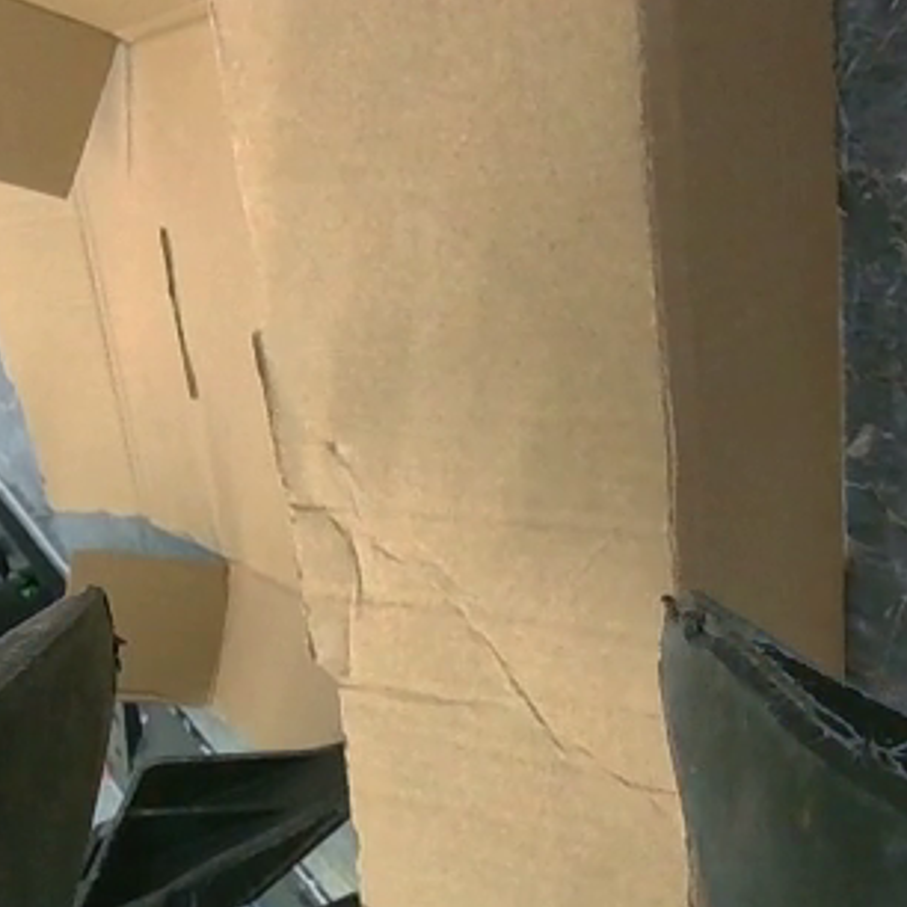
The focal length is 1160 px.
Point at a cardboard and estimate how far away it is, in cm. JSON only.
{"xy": [526, 28], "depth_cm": 14.4}
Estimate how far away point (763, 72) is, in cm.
15.9
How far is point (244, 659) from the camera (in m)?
0.430
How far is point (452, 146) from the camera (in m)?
0.154
